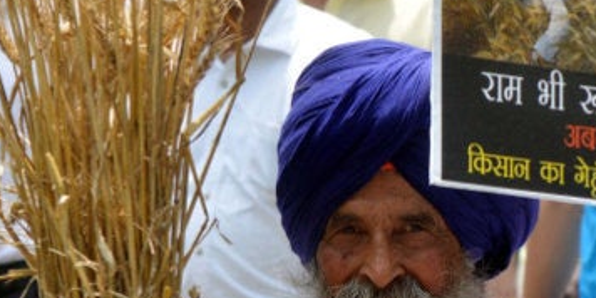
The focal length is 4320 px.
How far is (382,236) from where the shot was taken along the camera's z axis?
7901mm

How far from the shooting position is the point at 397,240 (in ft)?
26.0

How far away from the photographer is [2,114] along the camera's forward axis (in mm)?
7204

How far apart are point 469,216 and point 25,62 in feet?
3.84

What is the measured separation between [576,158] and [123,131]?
0.77 m

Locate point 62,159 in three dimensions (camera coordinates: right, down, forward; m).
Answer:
(-0.39, 0.02, 7.09)

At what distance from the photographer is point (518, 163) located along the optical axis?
7.13 meters

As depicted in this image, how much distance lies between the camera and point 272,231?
1064cm

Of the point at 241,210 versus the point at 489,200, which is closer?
the point at 489,200

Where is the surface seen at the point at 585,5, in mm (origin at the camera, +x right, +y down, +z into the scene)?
(484, -241, 7285)

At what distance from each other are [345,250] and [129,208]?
3.43ft

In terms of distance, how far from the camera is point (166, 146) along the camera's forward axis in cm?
710

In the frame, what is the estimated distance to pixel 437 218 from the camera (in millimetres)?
7948

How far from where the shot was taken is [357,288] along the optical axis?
25.9 ft

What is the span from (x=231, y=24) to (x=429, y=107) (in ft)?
1.73

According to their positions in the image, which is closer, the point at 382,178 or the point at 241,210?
the point at 382,178

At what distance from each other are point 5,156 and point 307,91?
2.63ft

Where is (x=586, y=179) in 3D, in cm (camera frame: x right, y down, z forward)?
(48, 5, 720)

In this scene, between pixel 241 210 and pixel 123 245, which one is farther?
pixel 241 210

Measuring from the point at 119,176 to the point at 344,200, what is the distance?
0.97m

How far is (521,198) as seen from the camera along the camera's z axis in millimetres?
8113
